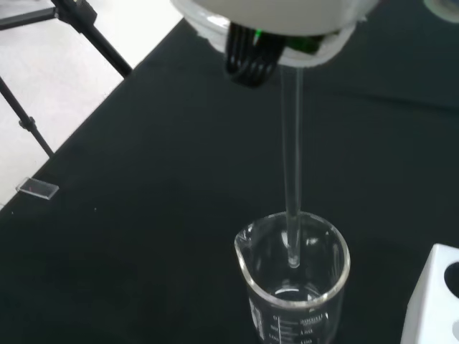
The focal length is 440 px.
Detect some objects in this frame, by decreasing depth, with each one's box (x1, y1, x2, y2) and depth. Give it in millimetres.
1. black tripod: [0, 0, 132, 156]; 582 mm
2. clear plastic piece: [16, 178, 59, 200]; 471 mm
3. glass beaker: [235, 212, 350, 344]; 251 mm
4. white rack with holes: [402, 244, 459, 344]; 249 mm

